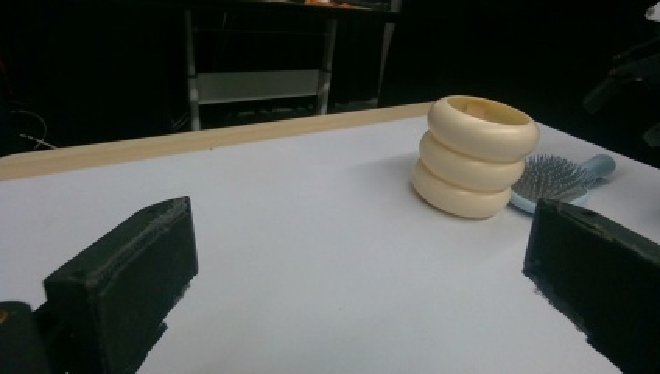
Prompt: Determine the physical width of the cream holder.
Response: 96mm

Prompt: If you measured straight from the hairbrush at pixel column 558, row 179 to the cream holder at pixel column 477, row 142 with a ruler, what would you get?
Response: 146mm

